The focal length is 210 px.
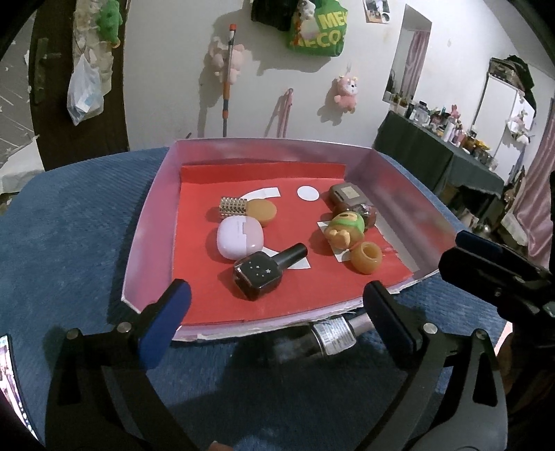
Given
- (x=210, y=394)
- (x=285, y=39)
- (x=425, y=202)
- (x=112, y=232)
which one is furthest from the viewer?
(x=285, y=39)

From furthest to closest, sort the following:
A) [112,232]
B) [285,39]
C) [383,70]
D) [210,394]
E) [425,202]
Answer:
[383,70]
[285,39]
[425,202]
[112,232]
[210,394]

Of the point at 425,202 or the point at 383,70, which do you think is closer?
the point at 425,202

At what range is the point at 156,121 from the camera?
111.4 centimetres

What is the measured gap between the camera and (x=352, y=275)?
0.691 ft

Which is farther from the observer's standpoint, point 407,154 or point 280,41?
point 407,154

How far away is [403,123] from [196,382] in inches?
63.45

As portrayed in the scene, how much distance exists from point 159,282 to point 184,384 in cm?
8.4

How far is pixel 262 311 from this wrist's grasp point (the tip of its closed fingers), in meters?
0.06

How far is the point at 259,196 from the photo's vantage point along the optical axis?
0.939 feet

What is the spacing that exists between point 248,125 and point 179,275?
1.28 meters

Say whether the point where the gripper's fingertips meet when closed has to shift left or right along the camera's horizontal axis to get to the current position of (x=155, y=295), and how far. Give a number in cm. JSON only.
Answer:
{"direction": "left", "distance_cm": 8.8}

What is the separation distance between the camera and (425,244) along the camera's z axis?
9.23 inches

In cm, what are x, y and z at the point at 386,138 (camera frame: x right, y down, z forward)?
(82.4, -61.0, 134.5)

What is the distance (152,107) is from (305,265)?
4.534 feet

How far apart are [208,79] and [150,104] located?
0.41 m

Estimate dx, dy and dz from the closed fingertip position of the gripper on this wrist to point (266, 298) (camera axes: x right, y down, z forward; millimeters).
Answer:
(-8, 33, 48)

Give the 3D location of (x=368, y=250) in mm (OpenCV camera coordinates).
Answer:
(102, 32, 219)

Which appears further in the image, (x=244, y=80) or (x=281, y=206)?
(x=244, y=80)

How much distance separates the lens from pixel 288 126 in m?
1.32

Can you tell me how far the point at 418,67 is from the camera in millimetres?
1024

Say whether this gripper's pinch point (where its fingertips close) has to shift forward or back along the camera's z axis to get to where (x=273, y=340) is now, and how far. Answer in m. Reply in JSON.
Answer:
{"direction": "forward", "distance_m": 0.022}

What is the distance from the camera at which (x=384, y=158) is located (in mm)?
300

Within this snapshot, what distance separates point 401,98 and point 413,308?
1.60 m

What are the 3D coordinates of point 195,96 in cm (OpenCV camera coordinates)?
(-48.2, -75.2, 107.0)

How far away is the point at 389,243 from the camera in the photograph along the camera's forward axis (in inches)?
9.83

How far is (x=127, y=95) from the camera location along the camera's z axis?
93.1 centimetres
